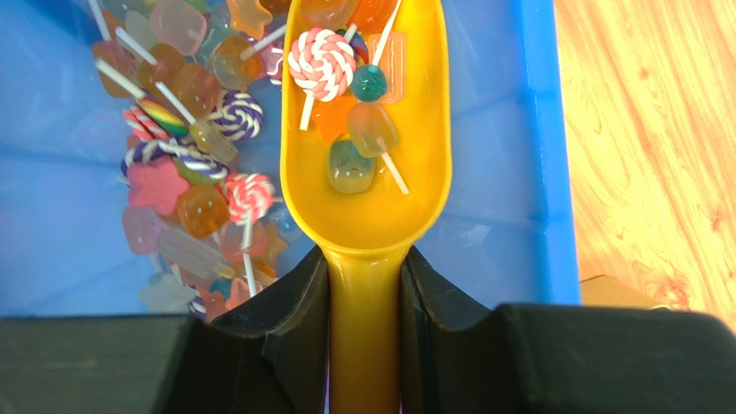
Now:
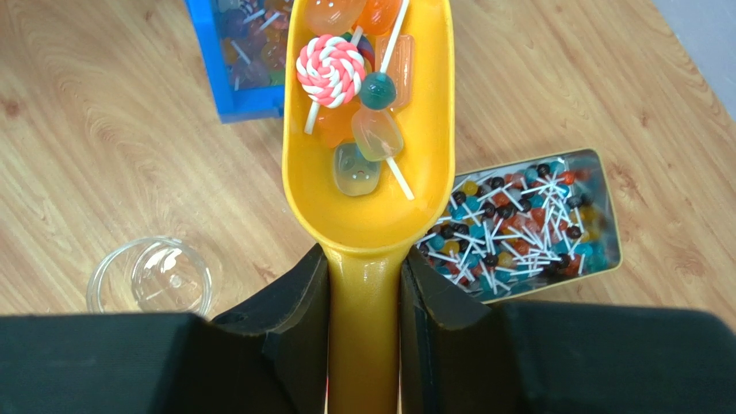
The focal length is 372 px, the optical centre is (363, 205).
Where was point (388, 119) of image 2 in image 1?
moved
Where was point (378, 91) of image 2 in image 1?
moved
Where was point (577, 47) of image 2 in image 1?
[656, 129]
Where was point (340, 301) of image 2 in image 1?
moved
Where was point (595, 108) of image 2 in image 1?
[662, 211]
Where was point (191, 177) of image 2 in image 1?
hidden
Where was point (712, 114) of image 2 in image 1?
out of view
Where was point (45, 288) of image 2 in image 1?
out of view
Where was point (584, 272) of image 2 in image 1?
out of view
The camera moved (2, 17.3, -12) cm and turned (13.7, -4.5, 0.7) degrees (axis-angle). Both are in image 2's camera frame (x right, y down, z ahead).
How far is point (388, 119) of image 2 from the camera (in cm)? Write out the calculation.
Match in image 1: it moved, so can't triangulate
Depth ~ 13.8 cm
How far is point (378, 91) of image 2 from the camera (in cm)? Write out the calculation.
Match in image 1: it moved, so can't triangulate
Depth ~ 13.3 cm
